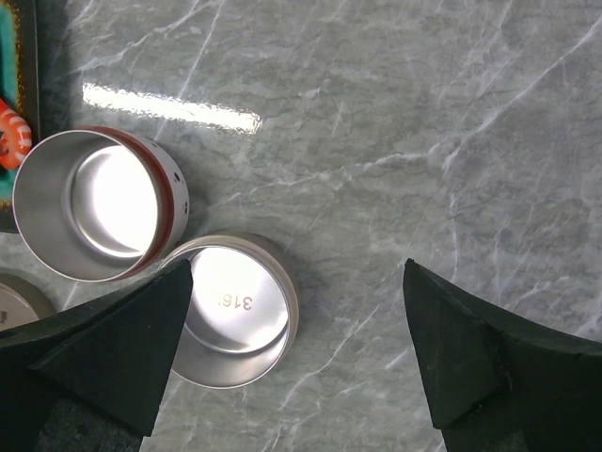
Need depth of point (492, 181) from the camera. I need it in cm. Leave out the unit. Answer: 29.5
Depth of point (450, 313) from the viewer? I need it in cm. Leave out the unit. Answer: 9.8
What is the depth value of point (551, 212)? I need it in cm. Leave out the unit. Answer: 29.6
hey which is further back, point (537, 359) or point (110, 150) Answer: point (110, 150)
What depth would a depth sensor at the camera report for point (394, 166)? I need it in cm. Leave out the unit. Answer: 29.9
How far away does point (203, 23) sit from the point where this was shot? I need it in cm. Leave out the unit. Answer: 29.3
